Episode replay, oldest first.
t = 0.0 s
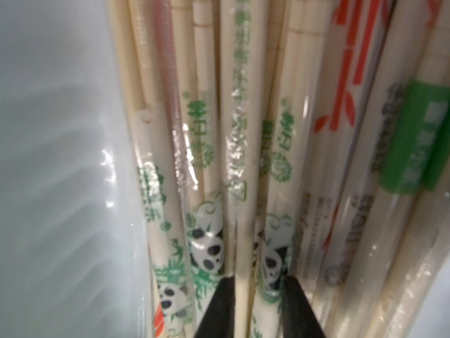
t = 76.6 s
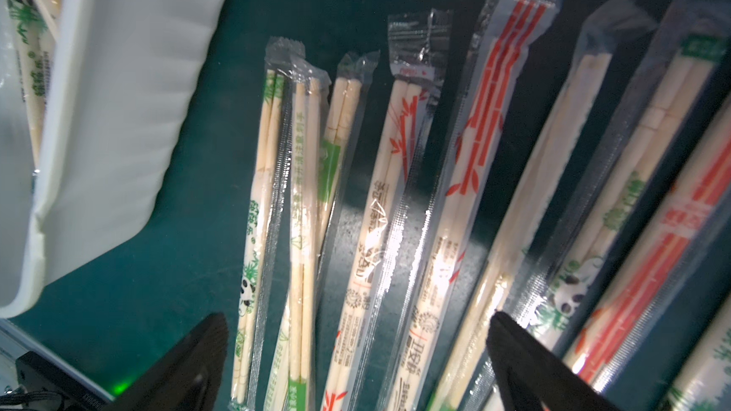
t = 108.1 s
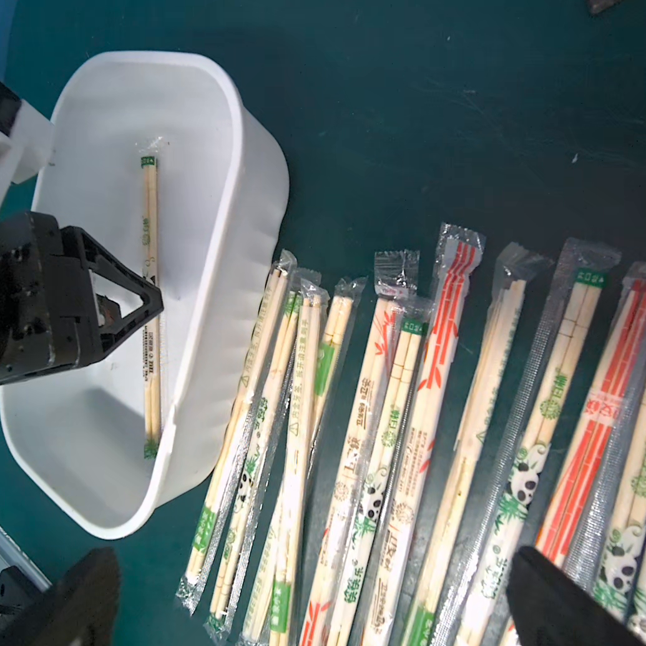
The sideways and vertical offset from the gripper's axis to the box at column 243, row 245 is 1.3 inches left and 1.3 inches up.
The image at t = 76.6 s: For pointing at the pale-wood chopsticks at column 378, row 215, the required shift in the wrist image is up.
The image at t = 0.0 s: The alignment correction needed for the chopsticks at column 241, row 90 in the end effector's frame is 0.1 inches left and 2.6 inches up.
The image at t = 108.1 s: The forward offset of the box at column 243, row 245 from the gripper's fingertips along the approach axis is 5.9 inches.
